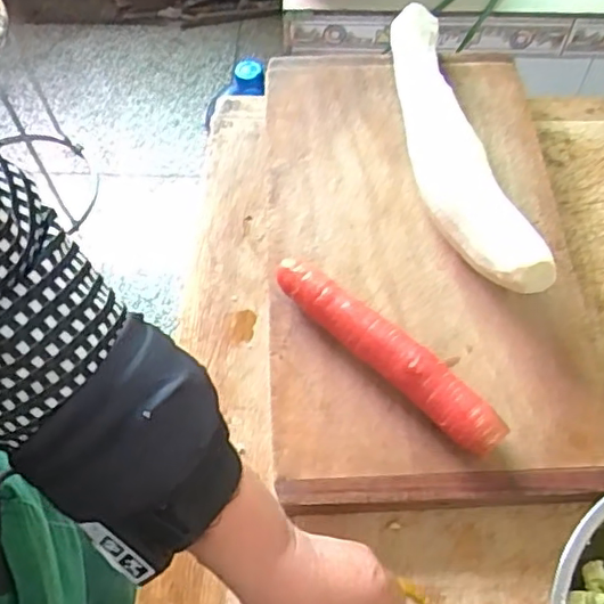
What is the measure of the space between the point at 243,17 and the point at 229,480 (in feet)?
5.71

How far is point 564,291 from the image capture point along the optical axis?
514mm

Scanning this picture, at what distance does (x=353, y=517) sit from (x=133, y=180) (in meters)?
1.35

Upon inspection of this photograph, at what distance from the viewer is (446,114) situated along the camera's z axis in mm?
552

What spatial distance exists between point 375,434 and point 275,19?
157.9cm

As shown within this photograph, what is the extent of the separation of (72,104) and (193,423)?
169.7 centimetres

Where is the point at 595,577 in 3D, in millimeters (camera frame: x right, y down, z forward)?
(181, 169, 411)

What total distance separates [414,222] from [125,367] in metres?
0.32

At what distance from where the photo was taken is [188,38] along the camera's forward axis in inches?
73.21

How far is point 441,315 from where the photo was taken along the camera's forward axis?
0.51 metres

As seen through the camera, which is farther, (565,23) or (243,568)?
(565,23)

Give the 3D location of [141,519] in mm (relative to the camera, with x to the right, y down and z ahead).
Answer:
(-79, 107, 329)

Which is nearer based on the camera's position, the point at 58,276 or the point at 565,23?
the point at 58,276

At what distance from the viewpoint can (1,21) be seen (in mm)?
1232

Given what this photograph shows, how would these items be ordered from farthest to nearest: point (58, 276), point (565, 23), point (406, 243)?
point (565, 23) → point (406, 243) → point (58, 276)

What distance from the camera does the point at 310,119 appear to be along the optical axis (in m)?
0.60

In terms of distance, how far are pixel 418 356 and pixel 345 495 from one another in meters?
0.10

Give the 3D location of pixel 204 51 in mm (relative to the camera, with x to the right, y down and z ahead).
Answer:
(-268, -690, 1828)

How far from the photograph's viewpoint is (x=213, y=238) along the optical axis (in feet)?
1.92

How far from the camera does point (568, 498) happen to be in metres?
0.47

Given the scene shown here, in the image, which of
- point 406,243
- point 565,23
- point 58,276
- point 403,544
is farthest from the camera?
point 565,23

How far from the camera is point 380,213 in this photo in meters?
0.56

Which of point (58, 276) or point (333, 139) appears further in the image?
point (333, 139)
